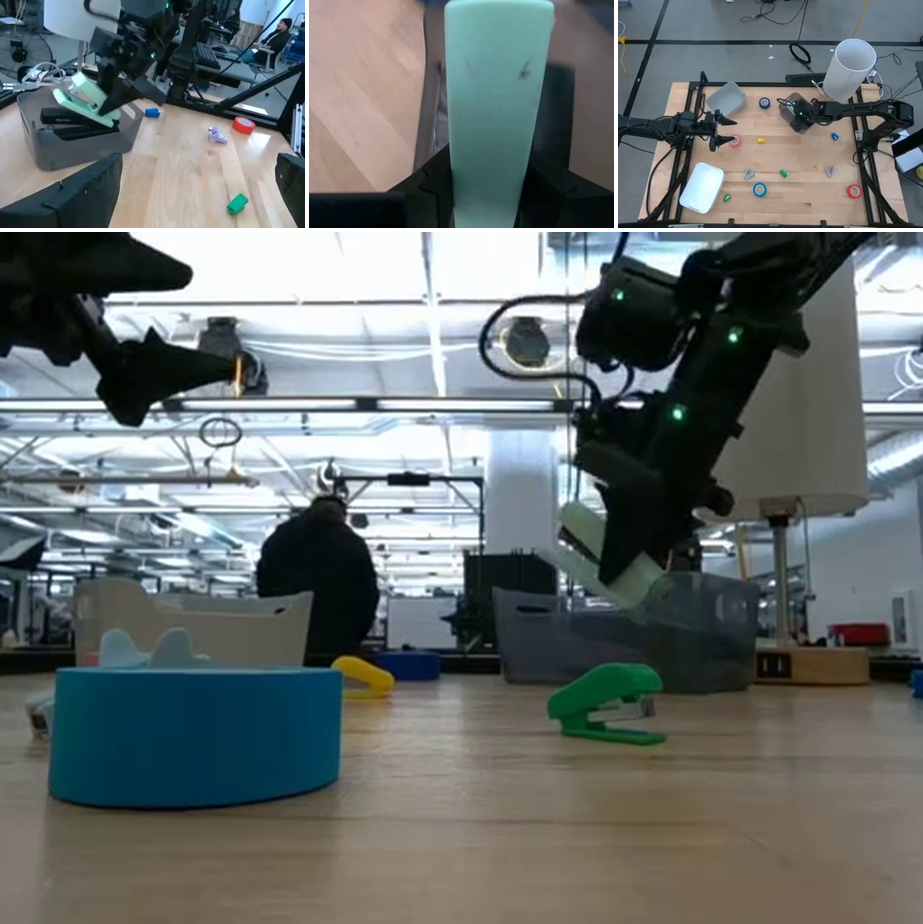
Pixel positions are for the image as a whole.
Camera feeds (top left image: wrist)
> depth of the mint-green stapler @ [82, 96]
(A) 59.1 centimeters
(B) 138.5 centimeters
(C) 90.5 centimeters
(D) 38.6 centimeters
D
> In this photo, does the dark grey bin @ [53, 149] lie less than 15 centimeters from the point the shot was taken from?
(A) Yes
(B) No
B
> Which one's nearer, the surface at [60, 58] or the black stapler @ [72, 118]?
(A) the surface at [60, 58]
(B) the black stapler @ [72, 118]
B
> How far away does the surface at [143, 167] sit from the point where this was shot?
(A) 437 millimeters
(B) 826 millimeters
A
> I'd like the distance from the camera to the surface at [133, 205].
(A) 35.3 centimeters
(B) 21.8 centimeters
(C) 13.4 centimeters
A
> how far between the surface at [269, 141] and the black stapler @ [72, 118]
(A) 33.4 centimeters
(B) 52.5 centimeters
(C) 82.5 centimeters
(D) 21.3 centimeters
B
